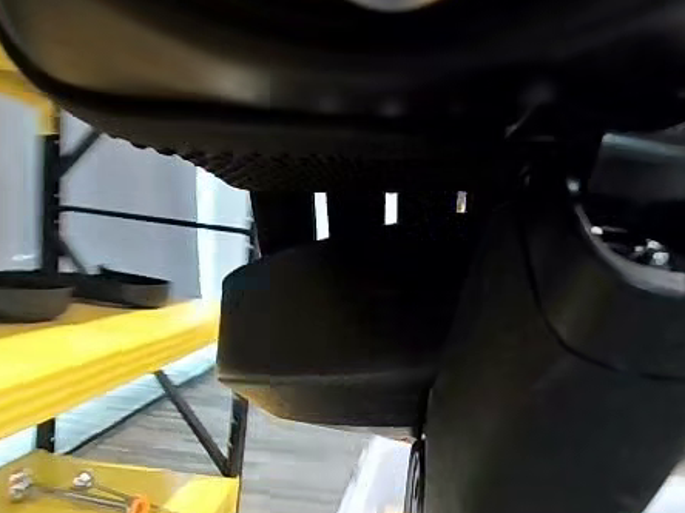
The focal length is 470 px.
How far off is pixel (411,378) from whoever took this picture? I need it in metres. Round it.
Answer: I'd estimate 0.08 metres.
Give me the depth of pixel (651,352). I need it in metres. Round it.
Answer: 0.05 metres or so.
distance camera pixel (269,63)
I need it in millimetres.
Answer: About 53 millimetres from the camera.
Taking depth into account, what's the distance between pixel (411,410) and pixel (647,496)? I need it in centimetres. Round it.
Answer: The distance is about 4 centimetres.
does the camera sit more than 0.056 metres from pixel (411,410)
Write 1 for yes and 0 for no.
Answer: 1
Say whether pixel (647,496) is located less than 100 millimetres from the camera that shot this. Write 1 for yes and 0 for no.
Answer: 1
